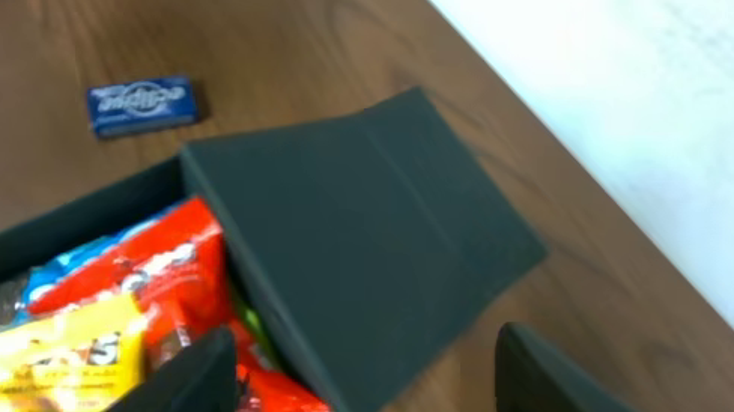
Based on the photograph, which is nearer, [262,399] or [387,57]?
[262,399]

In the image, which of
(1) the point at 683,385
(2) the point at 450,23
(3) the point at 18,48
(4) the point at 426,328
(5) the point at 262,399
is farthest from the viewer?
(2) the point at 450,23

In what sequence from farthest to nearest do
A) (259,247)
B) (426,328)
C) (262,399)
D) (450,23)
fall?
(450,23) → (426,328) → (259,247) → (262,399)

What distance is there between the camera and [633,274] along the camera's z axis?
18.02 inches

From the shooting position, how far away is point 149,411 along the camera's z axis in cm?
6.6

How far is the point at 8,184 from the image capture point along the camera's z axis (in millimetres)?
347

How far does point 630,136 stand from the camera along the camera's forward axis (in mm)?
470

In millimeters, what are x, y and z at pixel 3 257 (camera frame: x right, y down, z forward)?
(-213, 30, 282)

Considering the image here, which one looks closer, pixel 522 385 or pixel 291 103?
pixel 522 385

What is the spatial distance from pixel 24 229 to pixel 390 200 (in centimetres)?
25.0

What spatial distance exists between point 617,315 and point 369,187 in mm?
249

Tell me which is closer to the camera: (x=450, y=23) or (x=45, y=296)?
(x=45, y=296)

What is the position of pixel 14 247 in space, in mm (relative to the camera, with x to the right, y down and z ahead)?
(-206, 24, 280)

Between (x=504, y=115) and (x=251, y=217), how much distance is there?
0.983 feet

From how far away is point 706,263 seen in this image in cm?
47.8

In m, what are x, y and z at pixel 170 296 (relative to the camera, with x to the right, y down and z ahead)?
(-0.113, 0.052, 0.281)

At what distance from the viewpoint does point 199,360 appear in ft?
0.266

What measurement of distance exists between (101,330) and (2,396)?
0.168ft

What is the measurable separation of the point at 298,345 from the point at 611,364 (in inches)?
11.15

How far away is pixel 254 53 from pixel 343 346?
0.939ft

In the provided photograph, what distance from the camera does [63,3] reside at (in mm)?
415

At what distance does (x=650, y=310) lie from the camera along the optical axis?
1.466 feet

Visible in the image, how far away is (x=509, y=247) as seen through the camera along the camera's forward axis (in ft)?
1.417
